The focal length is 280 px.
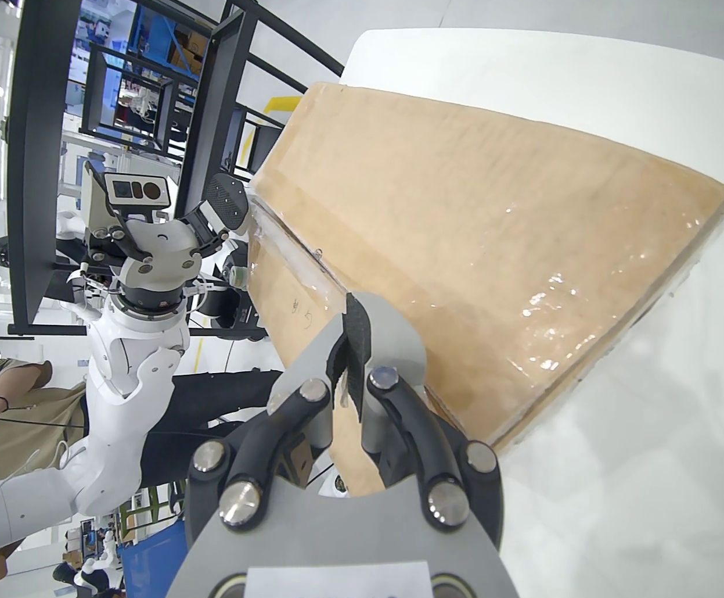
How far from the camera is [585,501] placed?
0.709ft

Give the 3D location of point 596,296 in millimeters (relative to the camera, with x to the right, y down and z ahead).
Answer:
(87, -1, 102)

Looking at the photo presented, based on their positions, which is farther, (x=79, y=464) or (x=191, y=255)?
(x=79, y=464)

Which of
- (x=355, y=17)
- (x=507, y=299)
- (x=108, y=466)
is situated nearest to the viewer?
(x=507, y=299)

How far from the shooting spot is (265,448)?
0.067m

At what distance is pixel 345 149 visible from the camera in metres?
0.217

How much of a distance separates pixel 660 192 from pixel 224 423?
1058 millimetres

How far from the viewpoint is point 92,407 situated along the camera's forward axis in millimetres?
351

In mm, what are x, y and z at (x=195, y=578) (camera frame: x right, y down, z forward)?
(-29, 49, 46)

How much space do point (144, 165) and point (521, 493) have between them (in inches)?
126.59

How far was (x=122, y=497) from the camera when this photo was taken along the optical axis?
410 millimetres

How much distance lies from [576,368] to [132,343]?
395mm

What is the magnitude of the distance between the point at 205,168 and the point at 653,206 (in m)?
0.737

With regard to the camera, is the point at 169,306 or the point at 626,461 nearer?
the point at 626,461

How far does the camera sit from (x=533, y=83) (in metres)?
0.264

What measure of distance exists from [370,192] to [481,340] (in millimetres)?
122

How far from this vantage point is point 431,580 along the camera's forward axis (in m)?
0.047

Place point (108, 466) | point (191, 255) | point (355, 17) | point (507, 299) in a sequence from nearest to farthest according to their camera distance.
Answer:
point (507, 299)
point (191, 255)
point (108, 466)
point (355, 17)

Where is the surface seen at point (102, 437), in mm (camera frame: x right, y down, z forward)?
(-352, 189, 359)

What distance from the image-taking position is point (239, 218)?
0.259 meters

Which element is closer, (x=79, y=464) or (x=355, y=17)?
(x=79, y=464)

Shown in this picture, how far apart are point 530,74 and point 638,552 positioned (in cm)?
42.7

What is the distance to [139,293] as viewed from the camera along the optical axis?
265 mm
